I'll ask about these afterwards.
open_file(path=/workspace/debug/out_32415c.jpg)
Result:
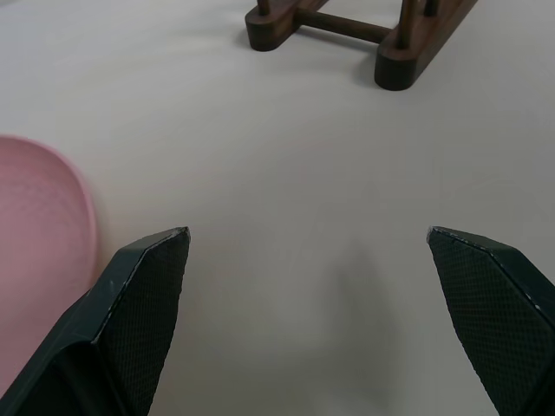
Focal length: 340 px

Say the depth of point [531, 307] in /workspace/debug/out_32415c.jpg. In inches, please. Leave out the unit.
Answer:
2.4
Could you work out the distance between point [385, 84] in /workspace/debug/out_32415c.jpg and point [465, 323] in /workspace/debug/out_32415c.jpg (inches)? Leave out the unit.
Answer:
6.8
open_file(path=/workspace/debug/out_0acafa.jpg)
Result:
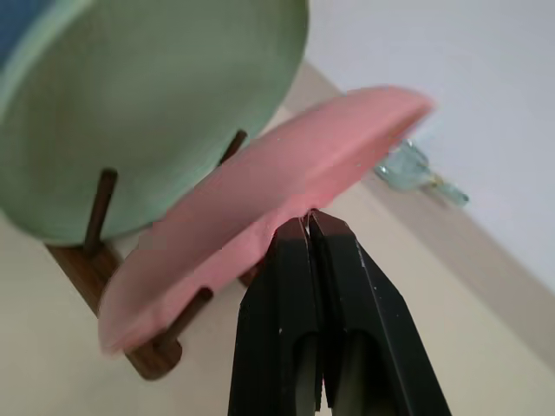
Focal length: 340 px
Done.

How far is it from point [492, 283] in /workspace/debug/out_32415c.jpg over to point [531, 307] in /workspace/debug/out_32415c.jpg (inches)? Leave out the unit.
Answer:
0.4
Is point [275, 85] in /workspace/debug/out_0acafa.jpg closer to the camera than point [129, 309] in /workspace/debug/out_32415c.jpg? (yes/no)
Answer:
No
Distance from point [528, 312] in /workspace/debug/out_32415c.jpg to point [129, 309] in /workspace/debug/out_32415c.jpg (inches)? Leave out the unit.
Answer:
2.9
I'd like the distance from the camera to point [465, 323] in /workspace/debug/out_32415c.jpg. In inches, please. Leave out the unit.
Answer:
3.3
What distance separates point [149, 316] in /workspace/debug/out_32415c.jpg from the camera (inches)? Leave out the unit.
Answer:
2.8
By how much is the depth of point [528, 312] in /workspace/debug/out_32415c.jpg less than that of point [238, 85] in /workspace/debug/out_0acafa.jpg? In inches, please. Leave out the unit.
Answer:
6.2
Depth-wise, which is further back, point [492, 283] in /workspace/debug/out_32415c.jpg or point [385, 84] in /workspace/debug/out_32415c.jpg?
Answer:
point [385, 84] in /workspace/debug/out_32415c.jpg
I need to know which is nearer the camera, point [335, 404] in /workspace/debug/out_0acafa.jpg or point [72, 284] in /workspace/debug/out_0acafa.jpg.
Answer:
point [335, 404] in /workspace/debug/out_0acafa.jpg
